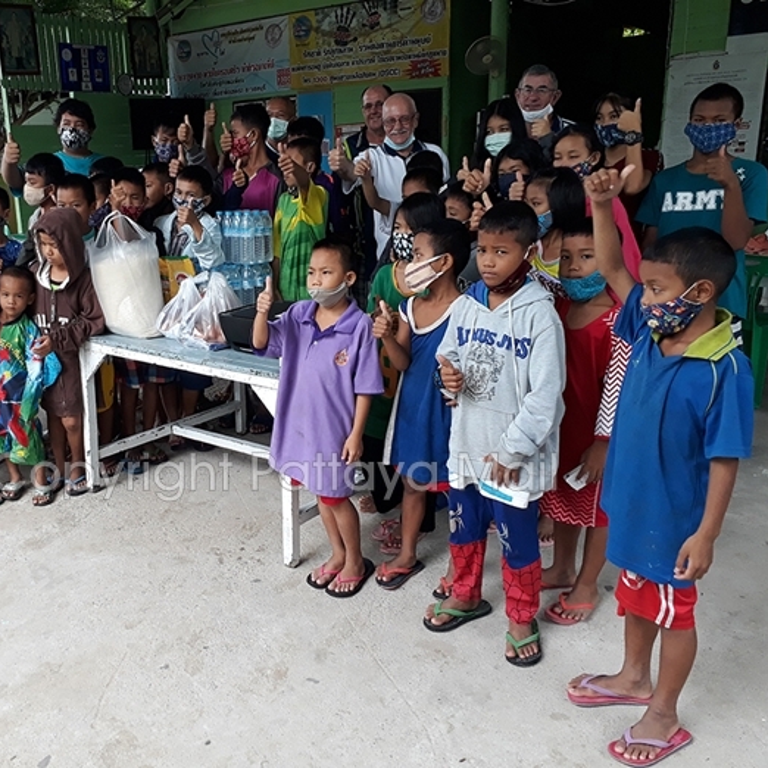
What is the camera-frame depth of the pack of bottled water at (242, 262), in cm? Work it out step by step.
Edges: (246, 209), (244, 304)
Physical size across the view: about 40.5 cm
Size in the image = sqrt((246 - 244)^2 + (304 - 209)^2) = 95 px
Focal length: about 780 px
Distance = focal length * physical size / size in the image = 780 * 40.5 / 95 = 332.5 cm
